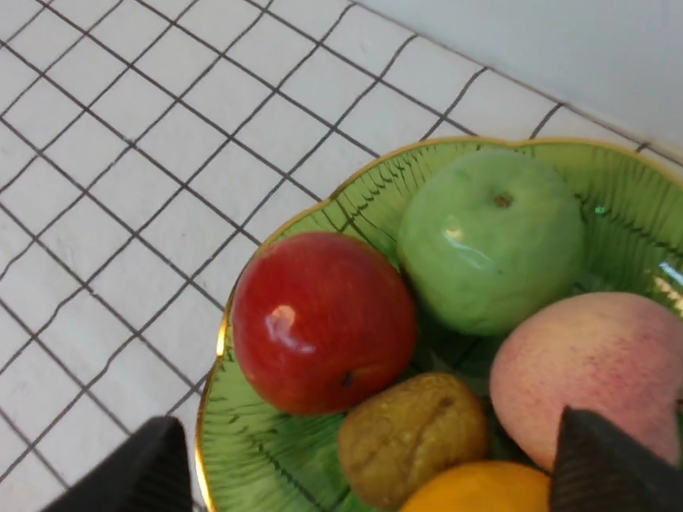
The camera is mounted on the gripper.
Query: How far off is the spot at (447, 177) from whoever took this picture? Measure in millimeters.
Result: 308 mm.
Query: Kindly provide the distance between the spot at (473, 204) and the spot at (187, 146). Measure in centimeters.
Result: 20.6 cm.
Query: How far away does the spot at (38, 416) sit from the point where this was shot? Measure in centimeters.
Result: 37.3 cm.
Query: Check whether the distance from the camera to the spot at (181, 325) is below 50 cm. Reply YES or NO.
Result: YES.
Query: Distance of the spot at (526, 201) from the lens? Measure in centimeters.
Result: 28.9 cm.
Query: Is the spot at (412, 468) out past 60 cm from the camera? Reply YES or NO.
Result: NO.
